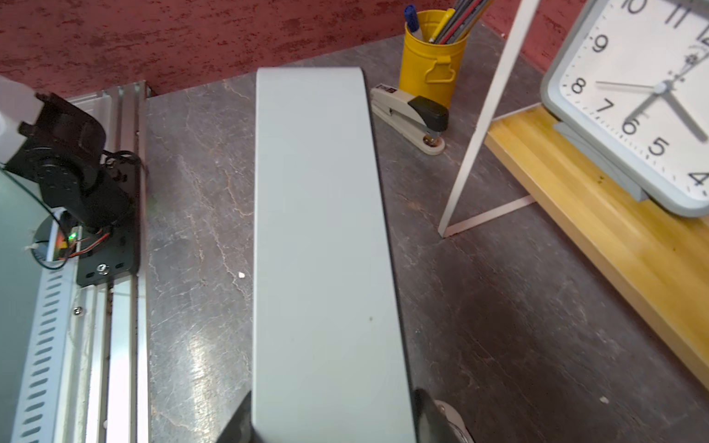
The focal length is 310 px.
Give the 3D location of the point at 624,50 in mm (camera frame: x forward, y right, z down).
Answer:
(237, 191, -113)

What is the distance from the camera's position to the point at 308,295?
0.279ft

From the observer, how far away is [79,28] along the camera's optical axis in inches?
19.87

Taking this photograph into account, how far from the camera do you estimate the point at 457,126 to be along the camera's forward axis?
526 mm

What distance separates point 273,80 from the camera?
0.113m

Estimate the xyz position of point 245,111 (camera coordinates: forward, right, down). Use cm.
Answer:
(54.7, -19.6, -18.2)

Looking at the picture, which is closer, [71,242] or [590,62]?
[590,62]

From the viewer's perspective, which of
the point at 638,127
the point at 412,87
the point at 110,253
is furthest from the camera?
the point at 412,87

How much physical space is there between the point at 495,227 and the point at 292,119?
1.231ft

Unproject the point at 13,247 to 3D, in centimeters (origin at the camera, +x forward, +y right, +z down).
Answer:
(39.2, -46.5, 3.3)

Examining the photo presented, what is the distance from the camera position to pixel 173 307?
0.354 meters

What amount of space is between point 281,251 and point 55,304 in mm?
437

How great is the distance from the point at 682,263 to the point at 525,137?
0.130 meters

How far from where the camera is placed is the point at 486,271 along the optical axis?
0.384 metres

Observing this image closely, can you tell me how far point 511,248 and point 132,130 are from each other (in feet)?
2.034

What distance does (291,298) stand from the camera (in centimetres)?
8.4

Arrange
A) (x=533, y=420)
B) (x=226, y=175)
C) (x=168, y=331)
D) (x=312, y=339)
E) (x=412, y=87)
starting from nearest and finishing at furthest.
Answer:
(x=312, y=339), (x=533, y=420), (x=168, y=331), (x=226, y=175), (x=412, y=87)

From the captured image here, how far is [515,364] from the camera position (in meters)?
0.327

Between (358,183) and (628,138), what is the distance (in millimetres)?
253

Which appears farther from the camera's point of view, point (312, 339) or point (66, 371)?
point (66, 371)

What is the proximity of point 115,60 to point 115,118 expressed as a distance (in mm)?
109

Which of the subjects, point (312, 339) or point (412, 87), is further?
point (412, 87)

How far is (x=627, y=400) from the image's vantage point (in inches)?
12.26
